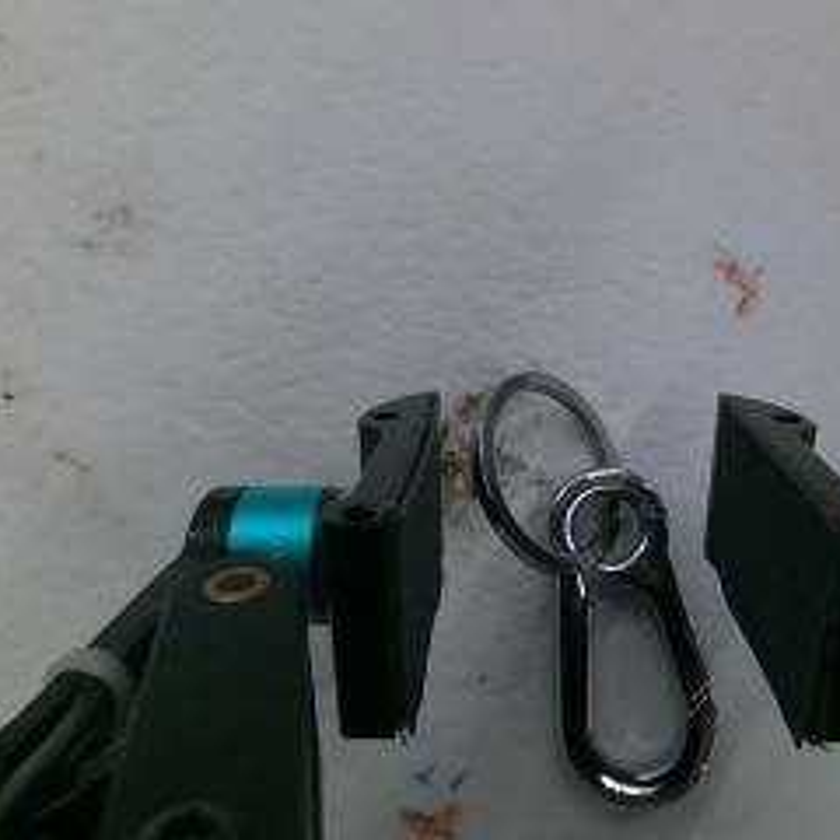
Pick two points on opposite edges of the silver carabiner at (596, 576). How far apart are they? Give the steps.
Physical size ≈ 6.9 cm
Edge pixels: (526, 376), (675, 798)
Apparent size = √((675 - 526)² + (798 - 376)²) = 448 px
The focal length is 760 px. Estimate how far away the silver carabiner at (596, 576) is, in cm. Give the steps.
Distance from the camera = focal length × physical size / apparent size = 760 × 6.9 / 448 = 11.7 cm
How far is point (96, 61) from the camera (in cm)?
13.8
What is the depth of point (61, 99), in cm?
13.7
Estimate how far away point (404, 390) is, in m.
0.127
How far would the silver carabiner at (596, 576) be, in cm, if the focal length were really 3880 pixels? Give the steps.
Distance from the camera = focal length × physical size / apparent size = 3880 × 6.9 / 448 = 59.8 cm
